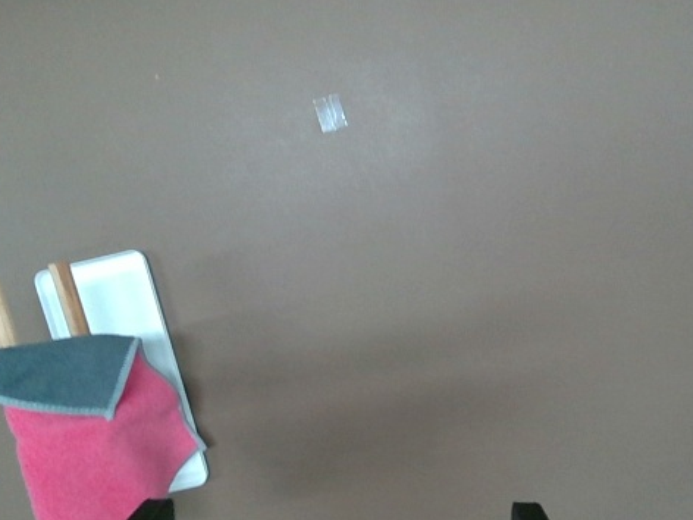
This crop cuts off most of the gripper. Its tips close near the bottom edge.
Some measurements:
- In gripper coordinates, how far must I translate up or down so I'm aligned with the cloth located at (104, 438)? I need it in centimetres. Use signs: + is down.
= 7.5
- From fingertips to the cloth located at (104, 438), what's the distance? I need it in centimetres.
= 35.7
